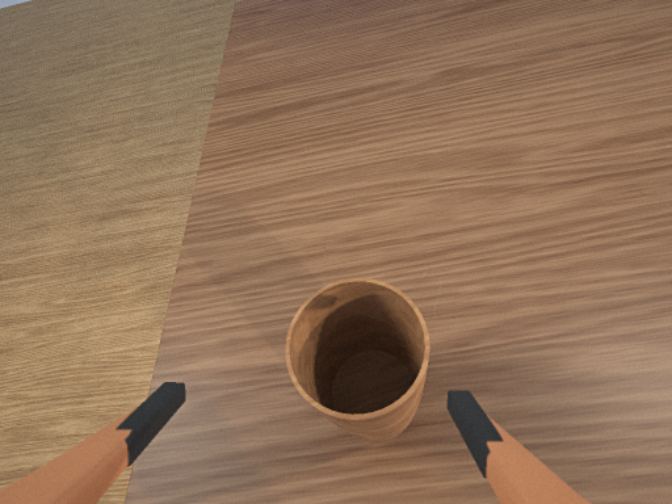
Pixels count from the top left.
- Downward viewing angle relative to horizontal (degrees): 54
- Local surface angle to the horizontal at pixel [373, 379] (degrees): 0
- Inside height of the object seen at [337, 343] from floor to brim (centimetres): 11.1
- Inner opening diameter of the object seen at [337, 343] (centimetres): 7.1
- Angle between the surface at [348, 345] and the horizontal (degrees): 87
